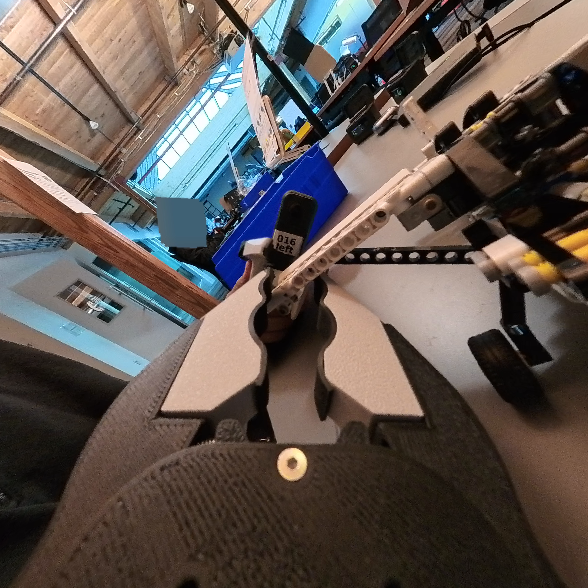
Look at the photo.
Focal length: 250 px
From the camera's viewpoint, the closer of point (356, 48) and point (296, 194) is point (296, 194).
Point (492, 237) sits 0.09 meters from the camera.
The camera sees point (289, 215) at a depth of 0.30 meters.
